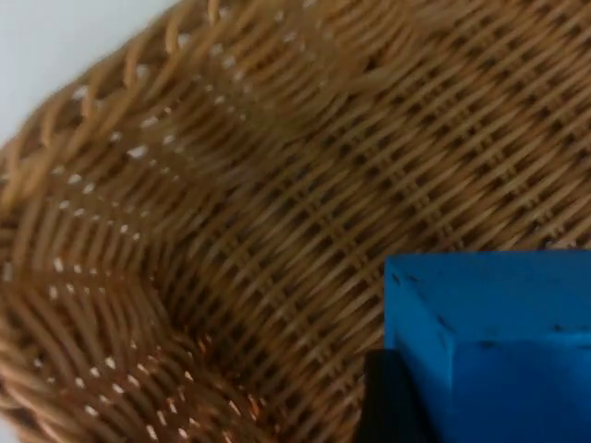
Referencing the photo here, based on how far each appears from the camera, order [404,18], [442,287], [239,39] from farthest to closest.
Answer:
[404,18] > [239,39] > [442,287]

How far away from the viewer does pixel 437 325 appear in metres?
0.088

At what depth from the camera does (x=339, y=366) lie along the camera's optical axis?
0.544 ft

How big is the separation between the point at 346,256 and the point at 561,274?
68 mm

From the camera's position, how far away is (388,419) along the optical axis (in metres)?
0.084

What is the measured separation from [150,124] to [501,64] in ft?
0.335

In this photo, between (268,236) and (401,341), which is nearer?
(401,341)

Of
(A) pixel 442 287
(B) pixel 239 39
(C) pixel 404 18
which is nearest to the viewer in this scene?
(A) pixel 442 287

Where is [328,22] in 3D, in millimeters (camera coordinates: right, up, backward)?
(7, 53, -145)

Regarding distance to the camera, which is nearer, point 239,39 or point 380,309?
point 239,39

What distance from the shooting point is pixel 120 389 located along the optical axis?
142 mm

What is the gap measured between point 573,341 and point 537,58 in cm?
11.2

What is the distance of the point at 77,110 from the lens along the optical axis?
12.6cm

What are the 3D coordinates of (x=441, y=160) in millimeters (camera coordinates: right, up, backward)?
(42, 21, -166)

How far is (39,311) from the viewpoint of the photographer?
0.435 feet

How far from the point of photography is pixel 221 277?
0.556ft

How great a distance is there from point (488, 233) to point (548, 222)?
17 mm

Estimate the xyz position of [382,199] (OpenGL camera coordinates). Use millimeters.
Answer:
(25, 9, -167)

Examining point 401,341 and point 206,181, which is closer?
point 401,341

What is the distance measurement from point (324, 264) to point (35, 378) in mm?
81

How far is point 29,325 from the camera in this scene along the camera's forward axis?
12.9 centimetres

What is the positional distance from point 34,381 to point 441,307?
8.8 centimetres

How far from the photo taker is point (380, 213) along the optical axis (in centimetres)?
16.7
